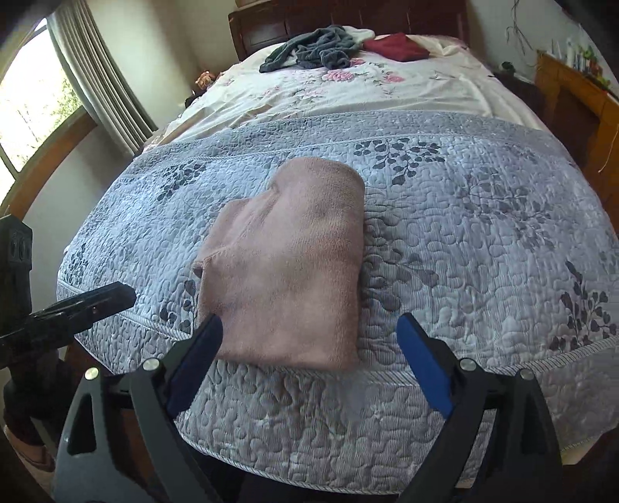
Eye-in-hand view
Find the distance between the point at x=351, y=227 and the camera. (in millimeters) about 277 mm
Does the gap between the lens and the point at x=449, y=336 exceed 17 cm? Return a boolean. true
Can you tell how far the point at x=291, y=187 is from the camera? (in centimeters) about 34.0 cm
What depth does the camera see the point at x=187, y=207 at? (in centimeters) about 50.7 cm
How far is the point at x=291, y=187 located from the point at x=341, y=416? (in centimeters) about 31.3 cm
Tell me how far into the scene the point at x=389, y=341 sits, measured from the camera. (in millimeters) about 252 mm
